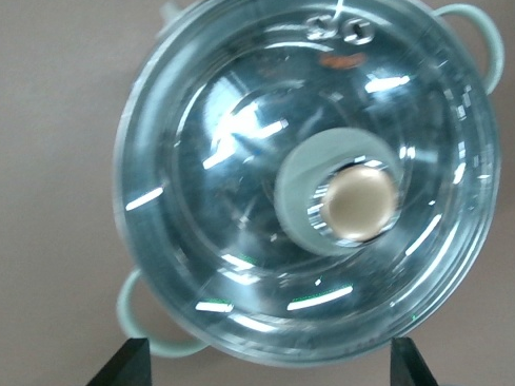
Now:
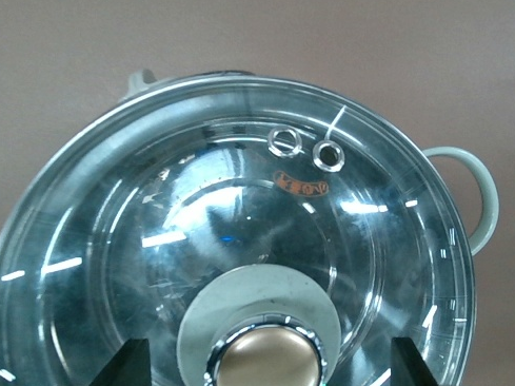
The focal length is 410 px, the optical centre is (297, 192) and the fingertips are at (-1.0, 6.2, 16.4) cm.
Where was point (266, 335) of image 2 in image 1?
[349, 175]
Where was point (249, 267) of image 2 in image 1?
[318, 134]
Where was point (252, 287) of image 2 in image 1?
[325, 148]
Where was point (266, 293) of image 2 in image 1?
[338, 150]
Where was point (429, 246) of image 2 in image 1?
[451, 92]
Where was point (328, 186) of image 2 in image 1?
[364, 55]
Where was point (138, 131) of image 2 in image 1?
[191, 52]
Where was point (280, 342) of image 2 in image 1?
[360, 176]
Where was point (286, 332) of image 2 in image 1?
[363, 169]
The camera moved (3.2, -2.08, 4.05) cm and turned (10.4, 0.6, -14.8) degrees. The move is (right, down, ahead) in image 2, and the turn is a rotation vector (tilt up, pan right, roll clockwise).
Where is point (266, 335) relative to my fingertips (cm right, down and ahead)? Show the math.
Match in image 1: (349, 175)
Lens distortion: small
With the camera's turn undone = (349, 175) rotated by (-10.4, -0.6, 14.8) degrees = (338, 262)
Shift in y = 262 - 335 = -73 px
Pixels from centre = 262 - 192 = 70 px
Depth = (focal length * move down - pixels from centre * move ahead) / shift = (410 * (-2.08) - 70 * 4.05) / (-73) = (-852.8 - 283.5) / (-73) = -1136.3 / (-73) = 15.6 cm
Right of the camera = (x - centre x) * depth / focal length = (266 - 297) * 15.6 / 410 = -1.2 cm
Down from the camera = (y - centre y) * depth / focal length = (335 - 192) * 15.6 / 410 = 5.4 cm
Offset = (right, down, depth) - fingertips = (-1.2, 5.4, 15.6) - (-1.0, 6.2, 16.4) = (-0.2, -0.8, -0.8) cm
Between the fingers? yes
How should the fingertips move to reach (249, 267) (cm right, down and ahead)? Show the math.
Match in image 1: (318, 134)
Lens distortion: small
With the camera's turn undone = (318, 134) rotated by (-10.4, -0.6, 14.8) degrees = (318, 215)
Shift in x = 318 - 249 = 69 px
Pixels from centre = 318 - 297 = 21 px
Depth = (focal length * move right - pixels from centre * move ahead) / shift = (410 * 3.2 - 21 * 4.05) / 69 = (1312 - 85.05) / 69 = 1226.95 / 69 = 17.8 cm
Right of the camera = (x - centre x) * depth / focal length = (249 - 297) * 17.8 / 410 = -2.1 cm
Down from the camera = (y - centre y) * depth / focal length = (267 - 192) * 17.8 / 410 = 3.3 cm
Offset = (right, down, depth) - fingertips = (-2.1, 3.3, 17.8) - (-1.0, 6.2, 16.4) = (-1.1, -2.9, 1.4) cm
Between the fingers? no
